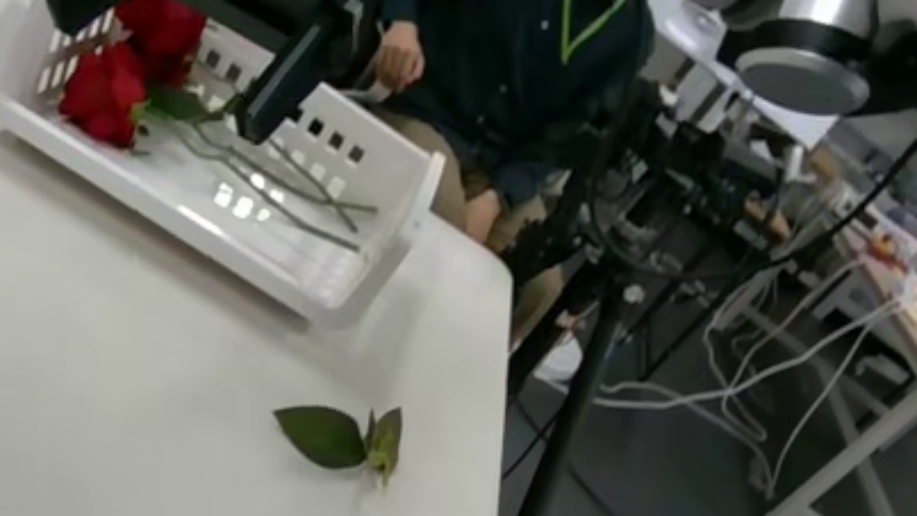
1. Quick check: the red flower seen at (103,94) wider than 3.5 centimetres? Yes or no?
Yes
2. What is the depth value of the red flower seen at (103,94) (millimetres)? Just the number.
761
